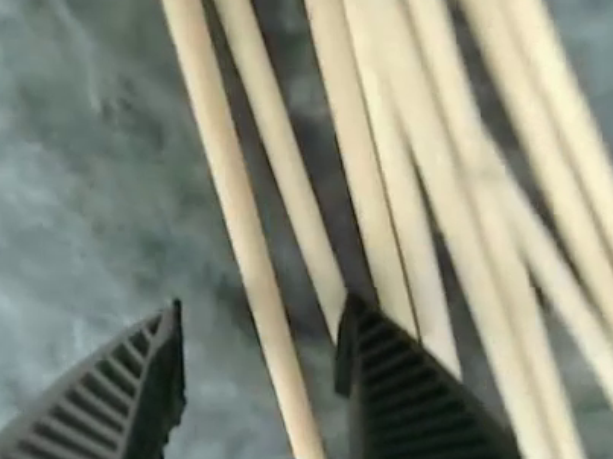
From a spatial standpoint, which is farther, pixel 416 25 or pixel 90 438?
pixel 416 25

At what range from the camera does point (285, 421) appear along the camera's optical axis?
0.133 meters

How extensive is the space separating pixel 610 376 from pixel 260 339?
6.4cm

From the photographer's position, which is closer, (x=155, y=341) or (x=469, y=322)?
(x=155, y=341)

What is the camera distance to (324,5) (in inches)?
4.36

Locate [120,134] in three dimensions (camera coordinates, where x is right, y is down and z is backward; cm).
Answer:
(-3.2, -1.7, -11.8)

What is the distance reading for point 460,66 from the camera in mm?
114

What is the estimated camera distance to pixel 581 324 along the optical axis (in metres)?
0.128

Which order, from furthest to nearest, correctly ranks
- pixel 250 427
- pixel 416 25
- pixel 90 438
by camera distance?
pixel 250 427, pixel 416 25, pixel 90 438

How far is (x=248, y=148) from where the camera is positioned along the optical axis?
12.0 cm

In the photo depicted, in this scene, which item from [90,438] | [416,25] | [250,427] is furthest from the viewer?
[250,427]

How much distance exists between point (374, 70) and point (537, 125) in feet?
0.096

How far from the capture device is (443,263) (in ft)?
0.415

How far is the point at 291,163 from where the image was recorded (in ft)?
0.390

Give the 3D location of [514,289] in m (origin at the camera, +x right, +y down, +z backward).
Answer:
(0.037, 0.011, -0.125)

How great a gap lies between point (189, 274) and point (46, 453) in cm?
4.5

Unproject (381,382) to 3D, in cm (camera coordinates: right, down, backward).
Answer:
(1.1, 2.3, -10.4)

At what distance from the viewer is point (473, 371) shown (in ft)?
0.439

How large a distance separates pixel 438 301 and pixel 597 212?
1.23 inches

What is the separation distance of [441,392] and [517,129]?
48 millimetres

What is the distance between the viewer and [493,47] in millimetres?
115

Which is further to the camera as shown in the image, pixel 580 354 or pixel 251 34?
pixel 580 354

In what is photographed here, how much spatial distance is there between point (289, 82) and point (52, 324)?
6.3 centimetres
